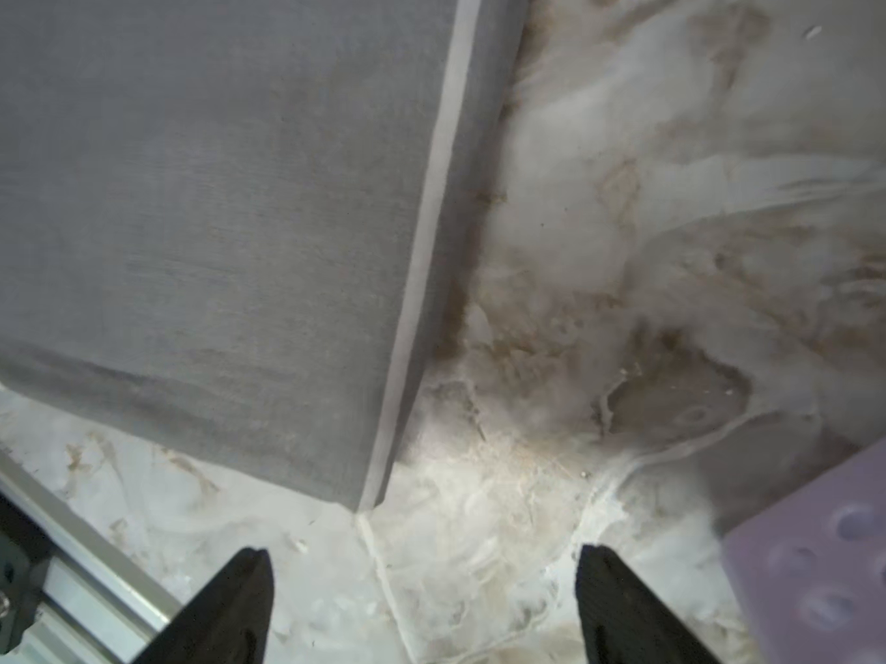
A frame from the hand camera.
- end effector aim correction toward the grey cloth near (156, 109): left: 7.3 centimeters, then up: 8.3 centimeters
- forward reach from fingertips to the grey cloth near (156, 109): 6.3 centimeters
